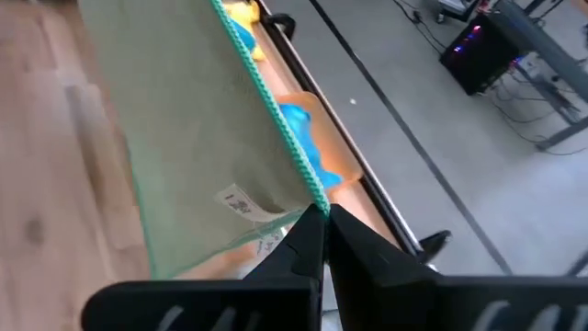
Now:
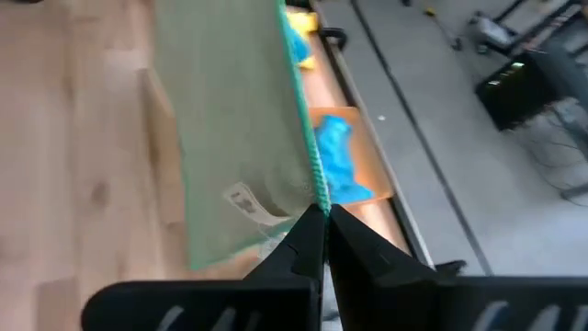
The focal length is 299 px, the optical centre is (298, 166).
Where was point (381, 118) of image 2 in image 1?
[352, 101]
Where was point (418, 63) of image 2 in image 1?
[380, 42]
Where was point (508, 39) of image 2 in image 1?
[464, 5]
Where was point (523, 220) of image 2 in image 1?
[506, 178]
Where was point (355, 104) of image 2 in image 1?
[309, 88]
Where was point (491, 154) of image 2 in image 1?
[466, 120]
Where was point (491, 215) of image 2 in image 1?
[474, 179]
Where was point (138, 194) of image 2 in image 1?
[81, 224]
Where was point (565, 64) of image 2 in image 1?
[520, 20]
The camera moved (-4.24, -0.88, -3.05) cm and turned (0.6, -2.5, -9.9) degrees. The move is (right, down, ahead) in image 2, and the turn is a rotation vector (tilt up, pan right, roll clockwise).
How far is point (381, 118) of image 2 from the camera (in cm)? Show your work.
Match in image 1: (352, 101)
Lens distortion: small
Without the rotation = (352, 101) rotated by (-0.6, 2.5, 9.9) degrees = (376, 115)
Parallax in x = 376 - 381 = -5 px, too small to triangulate
Depth by eye ~ 207.5 cm
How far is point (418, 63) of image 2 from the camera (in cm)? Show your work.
Match in image 1: (380, 42)
Lens distortion: small
Without the rotation = (380, 42) rotated by (-0.6, 2.5, 9.9) degrees = (414, 61)
Parallax in x = 414 - 418 = -4 px, too small to triangulate
Depth by eye ~ 258.1 cm
